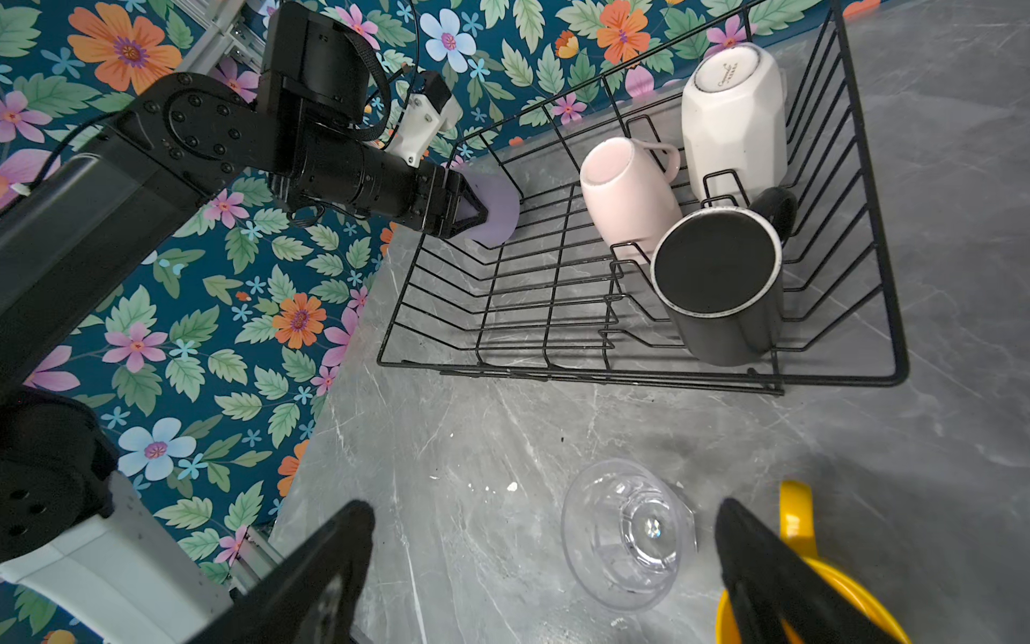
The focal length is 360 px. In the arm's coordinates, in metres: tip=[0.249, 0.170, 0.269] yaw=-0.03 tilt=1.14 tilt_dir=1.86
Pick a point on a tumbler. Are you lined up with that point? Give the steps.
Tumbler: pixel (500, 211)
Where the gripper would land if lowered vertically: (728, 543)
Error right in the image ≈ -0.159 m
Error up in the image ≈ 0.344 m
Image right, in the arm's axes = (cos(yaw), sin(yaw)) = (cos(-0.03), sin(-0.03)) = (1.000, -0.030)
Image up, in the arm's axes = (-sin(yaw), cos(yaw)) = (0.030, 1.000)
Move = error right × image right + error up × image up = -0.159 × (1.000, -0.030) + 0.344 × (0.030, 1.000) = (-0.149, 0.349) m
New position = tip + move = (0.249, 0.170) + (-0.149, 0.349) = (0.100, 0.519) m
Distance to move = √((-0.149)² + 0.349²) = 0.379 m
Lined up (within 0.02 m)? 0.379 ≥ 0.02, so no
